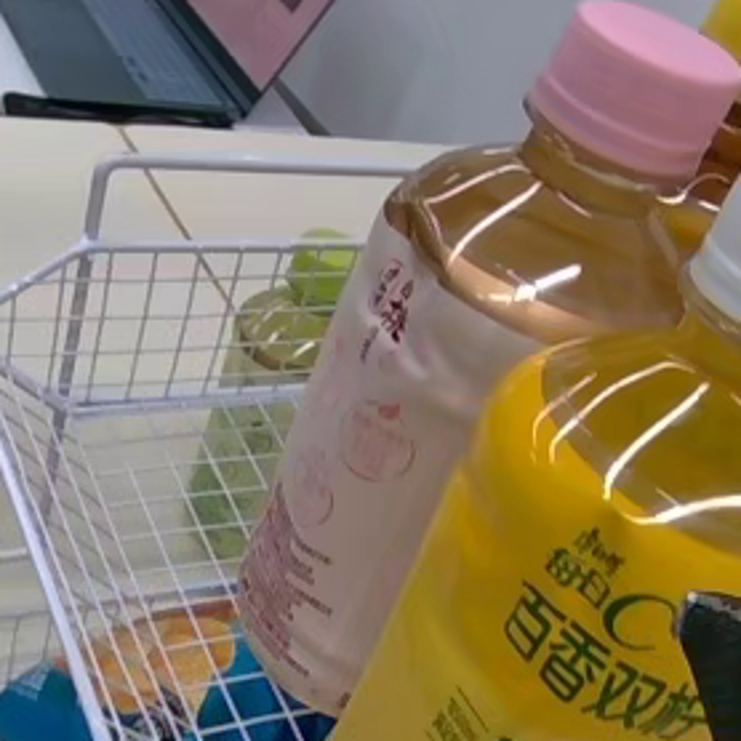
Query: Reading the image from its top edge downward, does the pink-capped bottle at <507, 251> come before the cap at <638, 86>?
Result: no
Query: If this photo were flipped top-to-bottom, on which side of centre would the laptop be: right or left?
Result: left
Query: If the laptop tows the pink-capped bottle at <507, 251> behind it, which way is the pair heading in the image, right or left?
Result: left
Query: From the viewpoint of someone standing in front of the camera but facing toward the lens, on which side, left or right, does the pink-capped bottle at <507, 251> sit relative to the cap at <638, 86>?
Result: right
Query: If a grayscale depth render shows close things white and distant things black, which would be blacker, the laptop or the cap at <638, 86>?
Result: the laptop
